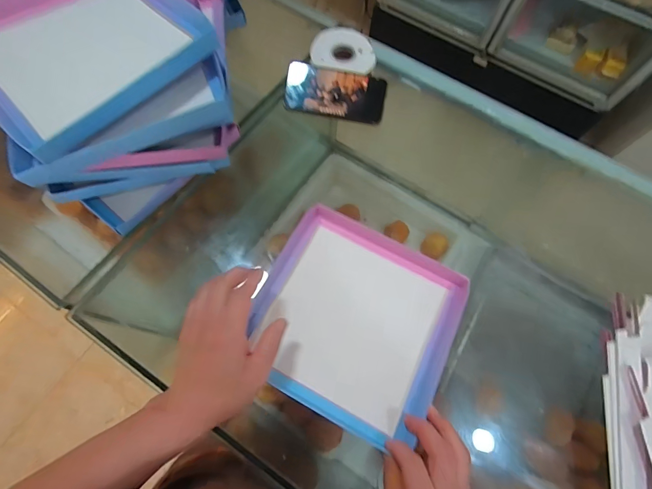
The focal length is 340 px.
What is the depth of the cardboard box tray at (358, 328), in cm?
41.9
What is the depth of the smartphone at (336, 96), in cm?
54.0
